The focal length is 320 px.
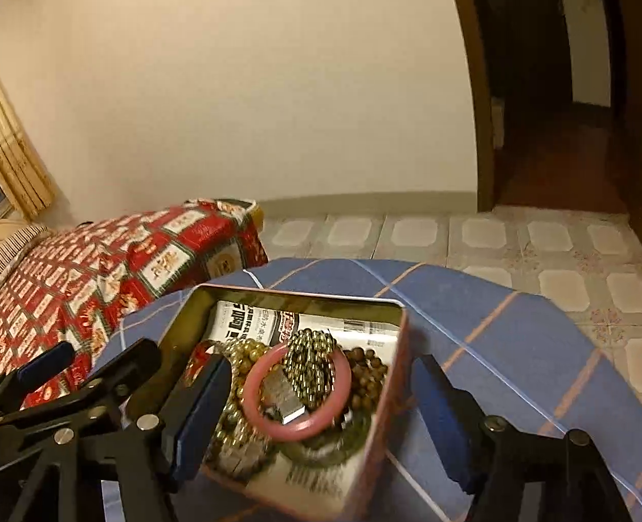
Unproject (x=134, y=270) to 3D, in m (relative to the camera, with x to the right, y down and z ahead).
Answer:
(-0.308, 0.013, 0.455)

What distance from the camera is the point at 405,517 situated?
5.41 inches

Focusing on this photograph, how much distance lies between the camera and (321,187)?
1439mm

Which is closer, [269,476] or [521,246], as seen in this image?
[269,476]

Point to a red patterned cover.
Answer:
(102,282)

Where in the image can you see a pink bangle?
(261, 412)

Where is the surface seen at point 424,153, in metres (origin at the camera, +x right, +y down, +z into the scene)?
(0.414, -0.432, 1.164)

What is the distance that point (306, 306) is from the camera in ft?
0.832

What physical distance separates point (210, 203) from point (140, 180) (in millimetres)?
1542

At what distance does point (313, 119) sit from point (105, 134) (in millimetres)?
1418

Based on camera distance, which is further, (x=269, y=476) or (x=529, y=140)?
(x=529, y=140)

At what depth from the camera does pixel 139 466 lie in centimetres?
5.5

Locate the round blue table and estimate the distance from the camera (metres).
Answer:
(521, 343), 0.189 metres

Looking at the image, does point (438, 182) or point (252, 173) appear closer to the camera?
point (438, 182)

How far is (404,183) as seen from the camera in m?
1.291

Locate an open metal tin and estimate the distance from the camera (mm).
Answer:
(368, 481), 141 mm

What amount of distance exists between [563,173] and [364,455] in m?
1.829

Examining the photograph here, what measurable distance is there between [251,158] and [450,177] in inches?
35.94

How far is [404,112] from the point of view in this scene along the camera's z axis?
42.17 inches

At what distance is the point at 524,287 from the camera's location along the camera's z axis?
88.3 cm

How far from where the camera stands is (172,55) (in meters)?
1.117
